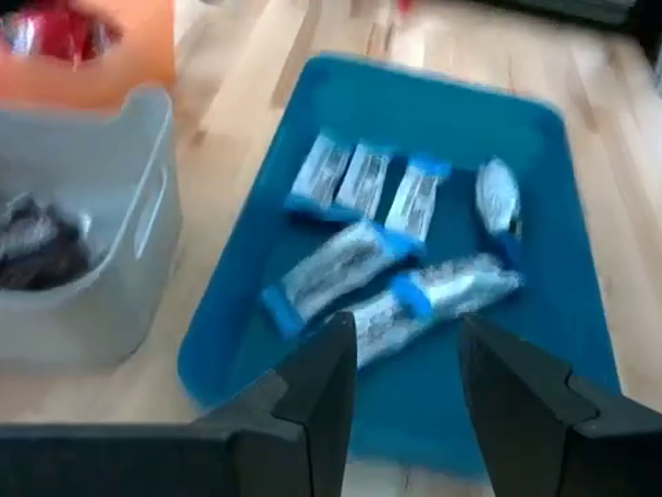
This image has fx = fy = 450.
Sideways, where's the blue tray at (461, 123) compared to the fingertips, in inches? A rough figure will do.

2 inches to the right

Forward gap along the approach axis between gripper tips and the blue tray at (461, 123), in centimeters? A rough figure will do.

~25 centimeters

